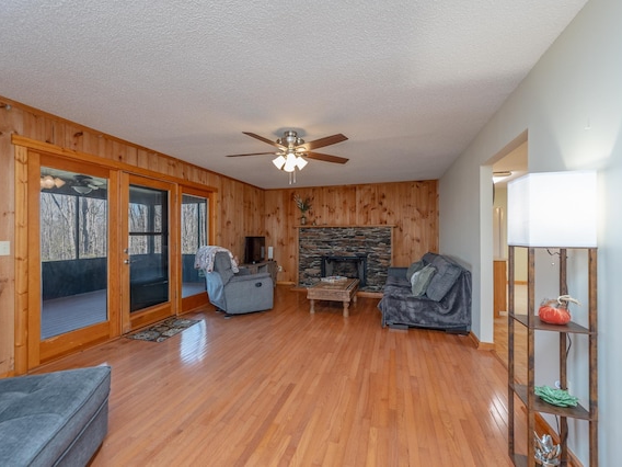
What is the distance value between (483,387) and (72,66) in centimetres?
392

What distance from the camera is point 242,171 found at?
5134 millimetres

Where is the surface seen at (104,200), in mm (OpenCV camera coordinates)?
(-2454, -397, 3359)

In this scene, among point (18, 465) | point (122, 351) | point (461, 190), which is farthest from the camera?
point (461, 190)

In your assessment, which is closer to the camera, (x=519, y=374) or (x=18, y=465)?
(x=18, y=465)

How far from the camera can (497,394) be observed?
7.32 feet

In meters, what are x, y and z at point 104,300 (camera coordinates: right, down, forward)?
(-2.47, 0.81, 3.38)

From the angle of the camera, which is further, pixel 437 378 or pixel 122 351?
pixel 122 351

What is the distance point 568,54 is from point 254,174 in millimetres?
4631

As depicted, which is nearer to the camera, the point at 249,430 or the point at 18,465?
the point at 18,465

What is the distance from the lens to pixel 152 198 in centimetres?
405

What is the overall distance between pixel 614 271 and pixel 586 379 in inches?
23.4

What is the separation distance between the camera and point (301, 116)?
2.71 metres

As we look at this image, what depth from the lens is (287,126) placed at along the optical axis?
2.95 meters

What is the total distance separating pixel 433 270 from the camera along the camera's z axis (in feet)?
12.8

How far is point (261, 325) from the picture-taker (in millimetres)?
3970

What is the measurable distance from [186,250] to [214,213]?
88cm

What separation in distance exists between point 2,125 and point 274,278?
16.8ft

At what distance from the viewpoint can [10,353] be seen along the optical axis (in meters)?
2.52

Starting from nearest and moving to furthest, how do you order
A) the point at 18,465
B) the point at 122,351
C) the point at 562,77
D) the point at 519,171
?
the point at 18,465 < the point at 562,77 < the point at 122,351 < the point at 519,171

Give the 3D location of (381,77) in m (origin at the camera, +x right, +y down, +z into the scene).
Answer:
(0.51, -1.13, 2.03)

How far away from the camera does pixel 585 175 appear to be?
1285 mm

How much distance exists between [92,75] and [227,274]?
116 inches
